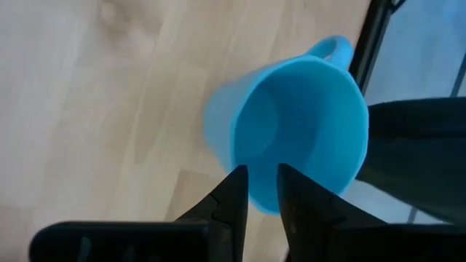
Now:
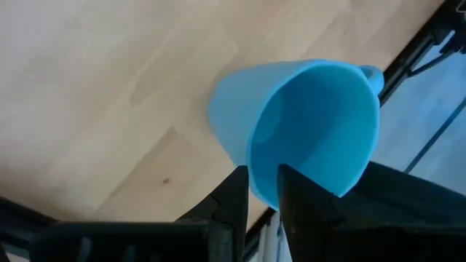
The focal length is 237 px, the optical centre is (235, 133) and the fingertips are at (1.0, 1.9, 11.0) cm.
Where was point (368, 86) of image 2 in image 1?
[337, 69]
